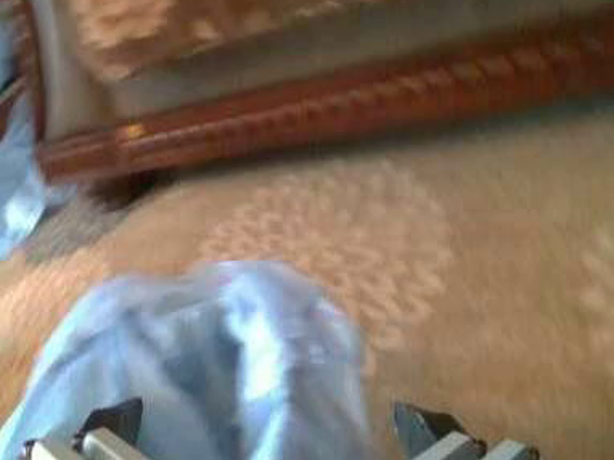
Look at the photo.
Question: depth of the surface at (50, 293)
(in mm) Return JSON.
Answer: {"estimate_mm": 1024}

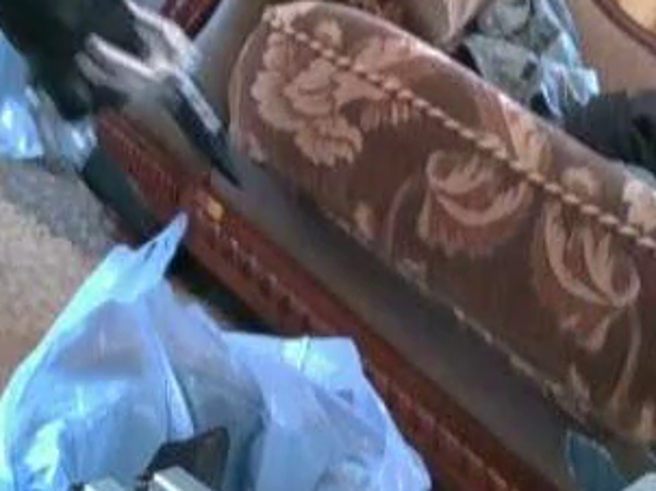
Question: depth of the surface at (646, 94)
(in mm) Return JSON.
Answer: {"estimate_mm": 1296}

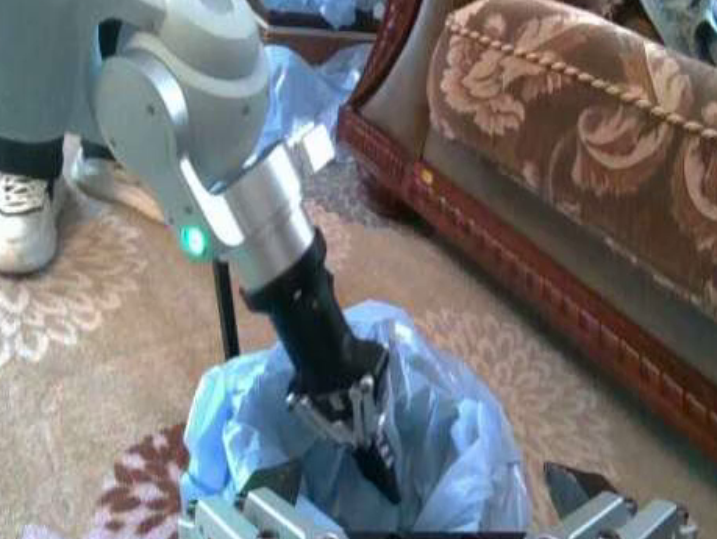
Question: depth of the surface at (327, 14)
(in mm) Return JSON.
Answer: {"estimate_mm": 1636}

